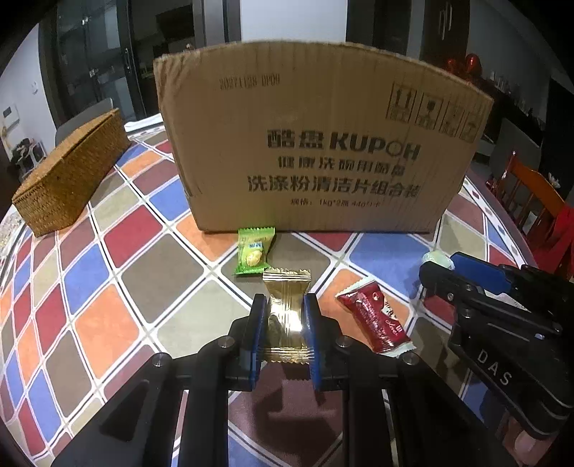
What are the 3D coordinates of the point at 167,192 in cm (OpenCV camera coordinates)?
(-14.3, -6.3, 23.8)

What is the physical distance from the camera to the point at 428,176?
0.136 meters

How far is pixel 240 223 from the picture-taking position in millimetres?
182

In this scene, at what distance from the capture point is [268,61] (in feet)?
0.272

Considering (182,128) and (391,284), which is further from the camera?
(391,284)

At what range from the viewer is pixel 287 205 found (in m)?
0.165

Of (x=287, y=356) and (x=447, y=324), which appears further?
(x=447, y=324)

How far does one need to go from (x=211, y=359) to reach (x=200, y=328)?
0.085 m

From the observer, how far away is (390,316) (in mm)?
127

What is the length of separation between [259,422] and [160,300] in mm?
118

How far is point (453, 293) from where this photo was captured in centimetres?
9.4

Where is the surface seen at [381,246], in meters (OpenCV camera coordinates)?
(0.088, 0.002, 0.186)

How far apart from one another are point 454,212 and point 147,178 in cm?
41.9

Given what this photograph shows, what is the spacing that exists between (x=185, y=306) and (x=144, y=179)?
217mm

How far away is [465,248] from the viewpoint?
184 millimetres

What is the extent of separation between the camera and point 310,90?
9.7 centimetres

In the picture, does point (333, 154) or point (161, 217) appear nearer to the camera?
point (333, 154)
